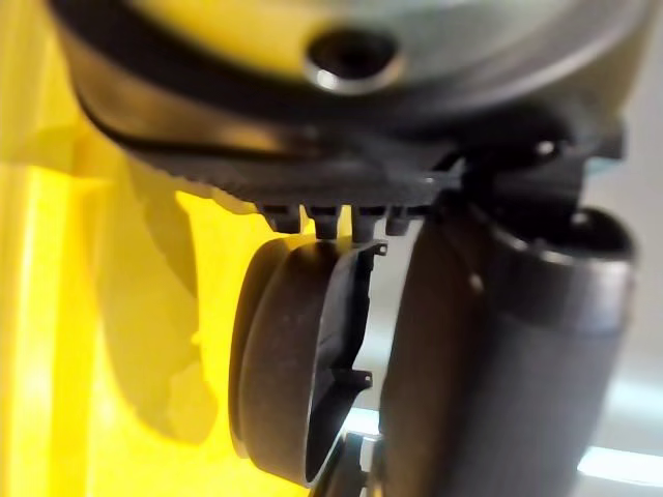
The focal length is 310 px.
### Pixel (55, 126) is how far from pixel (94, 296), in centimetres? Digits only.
4.6

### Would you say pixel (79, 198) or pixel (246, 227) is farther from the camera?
pixel (246, 227)

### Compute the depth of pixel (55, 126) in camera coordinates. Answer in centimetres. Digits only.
7.5

